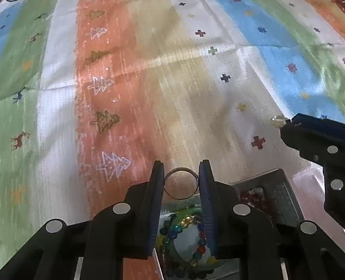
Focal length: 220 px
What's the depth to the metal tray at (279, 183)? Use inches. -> 8.1 inches.
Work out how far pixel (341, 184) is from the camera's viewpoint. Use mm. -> 84 millimetres.
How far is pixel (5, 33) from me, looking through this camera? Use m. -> 0.378 metres.
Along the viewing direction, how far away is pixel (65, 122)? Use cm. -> 28.5 centimetres.
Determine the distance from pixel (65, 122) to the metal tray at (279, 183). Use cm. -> 28.0 centimetres.
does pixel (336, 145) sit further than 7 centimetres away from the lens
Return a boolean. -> True
